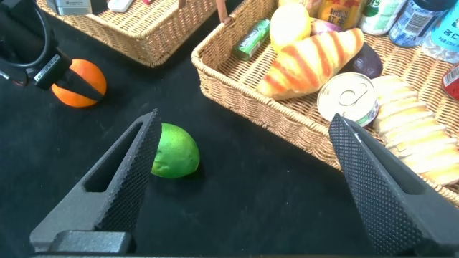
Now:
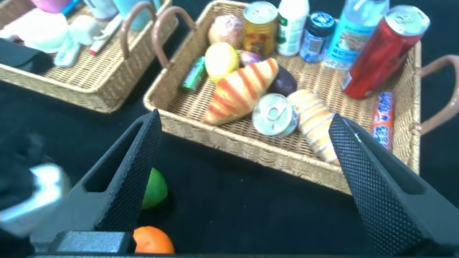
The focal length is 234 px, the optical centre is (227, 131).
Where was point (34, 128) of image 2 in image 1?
hidden
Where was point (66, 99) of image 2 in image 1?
[111, 45]
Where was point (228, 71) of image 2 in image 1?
[297, 38]
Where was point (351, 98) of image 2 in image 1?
[453, 99]
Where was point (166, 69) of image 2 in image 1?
[223, 24]
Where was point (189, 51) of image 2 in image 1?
[253, 10]
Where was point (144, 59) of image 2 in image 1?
[200, 14]
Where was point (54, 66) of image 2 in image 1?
[106, 9]
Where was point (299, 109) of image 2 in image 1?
[381, 99]
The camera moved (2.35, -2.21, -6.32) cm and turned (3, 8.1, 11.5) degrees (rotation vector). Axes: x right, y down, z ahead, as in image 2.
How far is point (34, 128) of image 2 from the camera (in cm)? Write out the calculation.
Match in image 1: hidden, so can't triangulate
Depth by eye ≈ 44.2 cm
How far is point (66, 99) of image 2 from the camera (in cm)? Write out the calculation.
Match in image 1: (111, 45)
Lens distortion: small
With the camera's turn undone = (111, 45) rotated by (-3, -8.1, -11.5) degrees = (54, 81)
Parallax in y = 81 - 99 = -18 px
Pixels from centre = 81 - 131 = -50 px
Depth = (focal length * move down - pixels from centre * move ahead) / parallax = (234 * (-2.21) - (-50) * (-6.32)) / (-18) = (-517.14 - 316) / (-18) = -833.14 / (-18) = 46.3 cm
